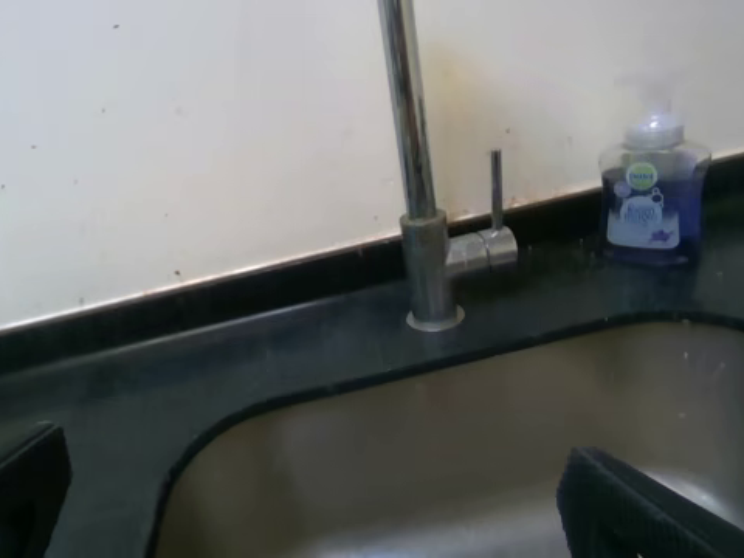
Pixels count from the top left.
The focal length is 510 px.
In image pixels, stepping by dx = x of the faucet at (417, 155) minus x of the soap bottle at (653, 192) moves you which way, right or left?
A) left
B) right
A) left
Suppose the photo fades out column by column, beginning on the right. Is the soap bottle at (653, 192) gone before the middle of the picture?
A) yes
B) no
A) yes
